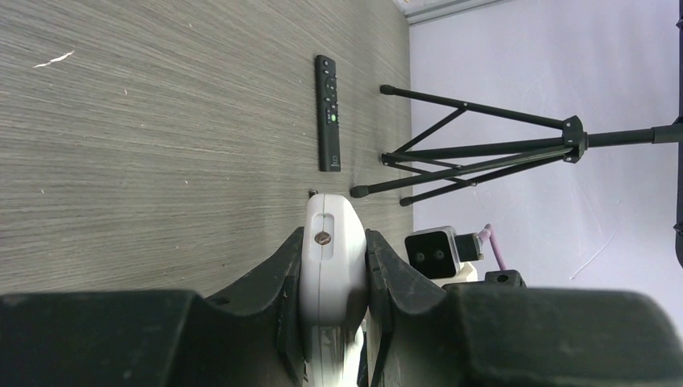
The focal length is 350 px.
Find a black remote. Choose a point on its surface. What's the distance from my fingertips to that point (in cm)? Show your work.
Where the fingertips would meet: at (334, 237), depth ~ 14.9 cm
Black remote: at (325, 66), depth ~ 45.8 cm
Forward = object depth - fingertip depth = 45.8 - 14.9 = 30.9 cm
Right of the fingertips ~ -1.8 cm
Down from the fingertips ~ -18.6 cm
Straight-line distance = sqrt(forward**2 + right**2 + down**2) = sqrt(30.9**2 + (-1.8)**2 + (-18.6)**2) = 36.1 cm
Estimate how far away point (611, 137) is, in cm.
45.5
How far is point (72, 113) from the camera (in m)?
0.22
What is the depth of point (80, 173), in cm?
21.8
